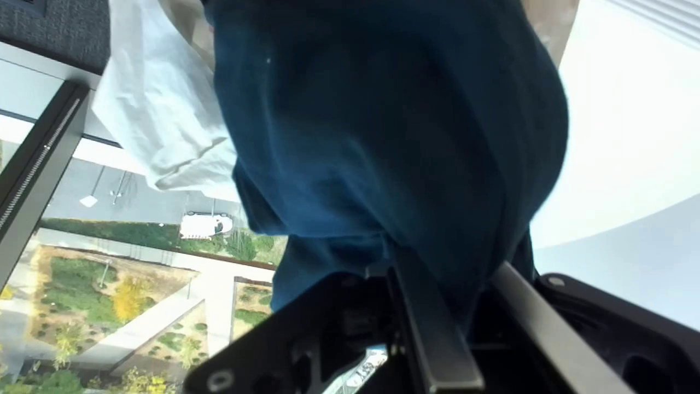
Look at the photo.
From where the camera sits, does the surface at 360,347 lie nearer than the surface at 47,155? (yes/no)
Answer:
Yes
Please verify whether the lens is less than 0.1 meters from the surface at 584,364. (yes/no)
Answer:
Yes
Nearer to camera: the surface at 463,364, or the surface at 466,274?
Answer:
surface at 463,364
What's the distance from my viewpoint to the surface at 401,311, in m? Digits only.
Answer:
0.101
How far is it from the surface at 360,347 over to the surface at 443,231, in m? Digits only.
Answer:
0.043
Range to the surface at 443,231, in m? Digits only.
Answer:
0.112
